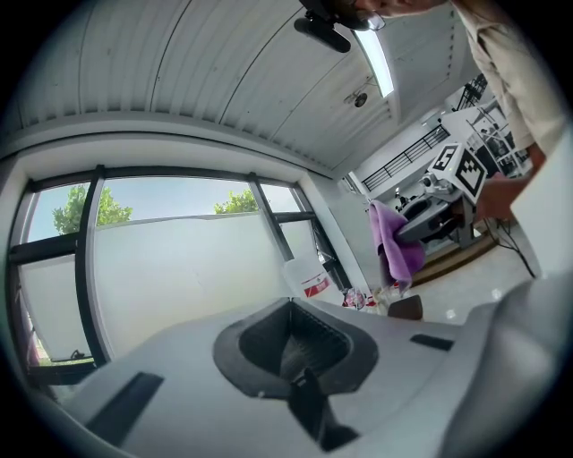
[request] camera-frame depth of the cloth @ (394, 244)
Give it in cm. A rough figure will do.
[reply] 18
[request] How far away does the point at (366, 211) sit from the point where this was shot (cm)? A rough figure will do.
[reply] 176
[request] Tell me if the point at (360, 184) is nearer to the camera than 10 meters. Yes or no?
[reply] yes
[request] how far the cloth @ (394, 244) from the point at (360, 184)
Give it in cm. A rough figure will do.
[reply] 768
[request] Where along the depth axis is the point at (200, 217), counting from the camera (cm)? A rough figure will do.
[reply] 112
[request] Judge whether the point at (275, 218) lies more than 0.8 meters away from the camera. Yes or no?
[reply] yes
